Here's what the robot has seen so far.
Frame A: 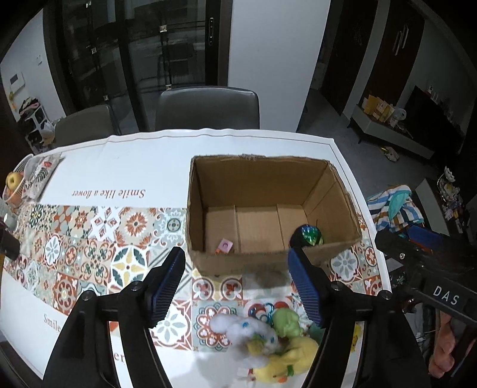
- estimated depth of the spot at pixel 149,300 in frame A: 7.0 cm
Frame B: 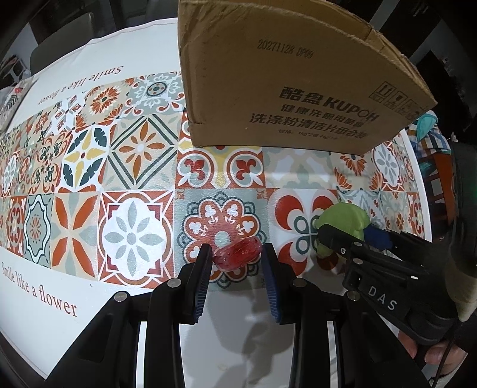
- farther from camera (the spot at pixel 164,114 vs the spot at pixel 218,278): the spot at pixel 164,114
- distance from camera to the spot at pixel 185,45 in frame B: 6.6 cm
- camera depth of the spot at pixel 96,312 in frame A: 5.5 cm
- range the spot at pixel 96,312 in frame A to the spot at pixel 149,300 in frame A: 3.0 cm
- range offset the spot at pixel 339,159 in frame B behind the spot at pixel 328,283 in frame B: 4.1 cm
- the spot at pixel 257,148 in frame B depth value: 18.8 cm
